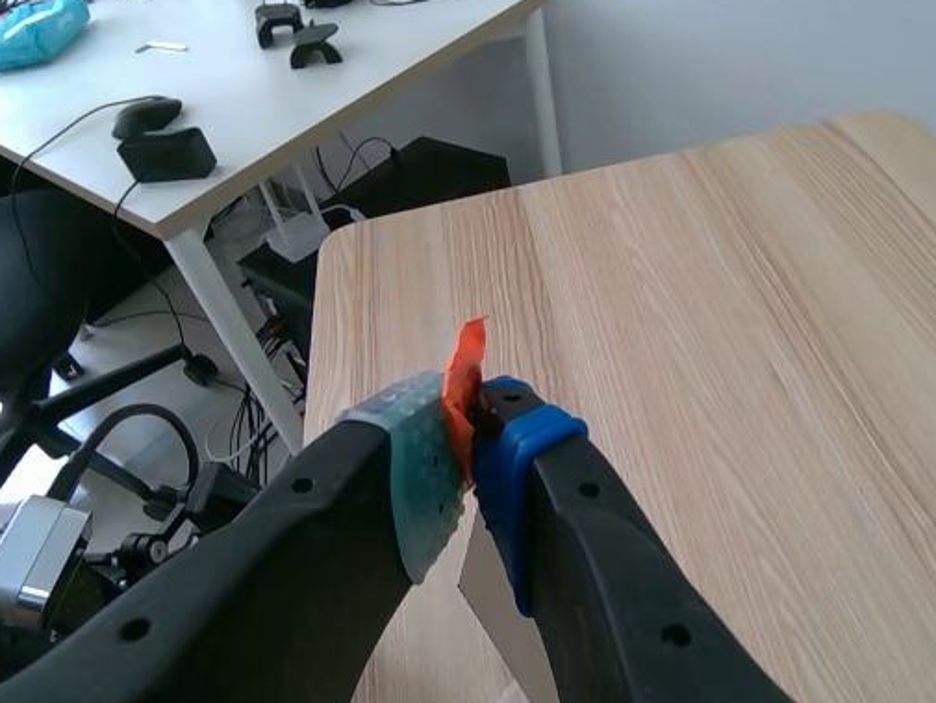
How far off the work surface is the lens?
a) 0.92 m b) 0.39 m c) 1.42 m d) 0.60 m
b
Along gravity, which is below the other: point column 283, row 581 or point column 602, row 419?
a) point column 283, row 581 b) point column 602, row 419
b
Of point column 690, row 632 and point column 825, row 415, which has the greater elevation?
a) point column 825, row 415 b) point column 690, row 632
b
